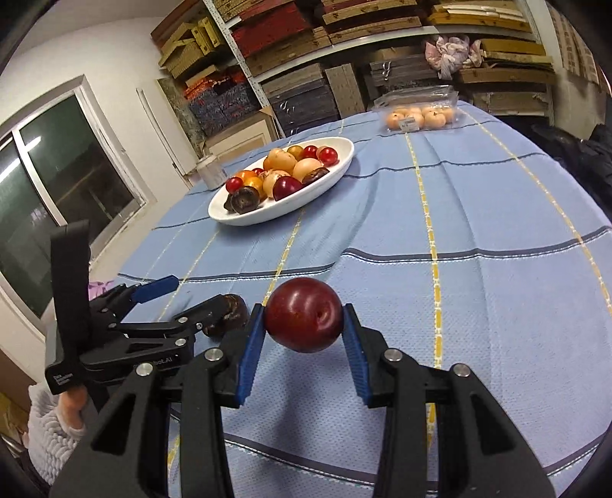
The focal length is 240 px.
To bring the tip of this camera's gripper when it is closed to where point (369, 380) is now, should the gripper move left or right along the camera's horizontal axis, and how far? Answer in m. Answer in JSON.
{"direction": "right", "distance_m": 0.020}

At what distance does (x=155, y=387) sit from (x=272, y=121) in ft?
5.035

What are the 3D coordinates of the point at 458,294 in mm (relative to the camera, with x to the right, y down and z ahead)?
(111, 30, 139)

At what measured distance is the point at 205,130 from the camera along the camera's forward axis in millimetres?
1576

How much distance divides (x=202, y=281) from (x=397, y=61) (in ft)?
4.612

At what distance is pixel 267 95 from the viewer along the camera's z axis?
126.3 cm

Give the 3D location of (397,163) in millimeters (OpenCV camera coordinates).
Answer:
(137, -128, 303)

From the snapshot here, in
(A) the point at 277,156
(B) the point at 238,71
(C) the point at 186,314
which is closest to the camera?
(C) the point at 186,314

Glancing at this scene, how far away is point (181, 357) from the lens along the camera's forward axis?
11.8cm

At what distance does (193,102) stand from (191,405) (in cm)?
199.9

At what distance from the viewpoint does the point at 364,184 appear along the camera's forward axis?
0.971 ft

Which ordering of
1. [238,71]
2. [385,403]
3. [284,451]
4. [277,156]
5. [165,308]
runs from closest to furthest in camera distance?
[385,403] → [284,451] → [165,308] → [277,156] → [238,71]

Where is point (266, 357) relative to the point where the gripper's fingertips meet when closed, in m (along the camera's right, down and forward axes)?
(-0.028, 0.044, 0.037)

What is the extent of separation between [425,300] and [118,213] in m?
1.650

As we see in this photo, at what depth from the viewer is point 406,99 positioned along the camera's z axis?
1.185ft

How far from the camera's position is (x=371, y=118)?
0.536 metres

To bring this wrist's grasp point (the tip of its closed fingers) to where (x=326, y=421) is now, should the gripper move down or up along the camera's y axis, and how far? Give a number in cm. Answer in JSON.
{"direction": "down", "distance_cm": 6.6}

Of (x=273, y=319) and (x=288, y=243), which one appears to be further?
(x=288, y=243)

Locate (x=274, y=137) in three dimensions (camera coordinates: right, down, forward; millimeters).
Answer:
(-176, -727, 1365)

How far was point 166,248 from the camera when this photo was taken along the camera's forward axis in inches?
16.93

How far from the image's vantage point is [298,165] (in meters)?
0.336

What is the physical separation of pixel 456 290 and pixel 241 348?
0.147m

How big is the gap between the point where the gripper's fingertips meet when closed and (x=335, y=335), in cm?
2.5

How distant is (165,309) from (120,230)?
1.282 m

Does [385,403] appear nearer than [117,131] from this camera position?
Yes

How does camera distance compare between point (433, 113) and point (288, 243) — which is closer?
point (288, 243)

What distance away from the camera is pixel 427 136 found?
341 mm
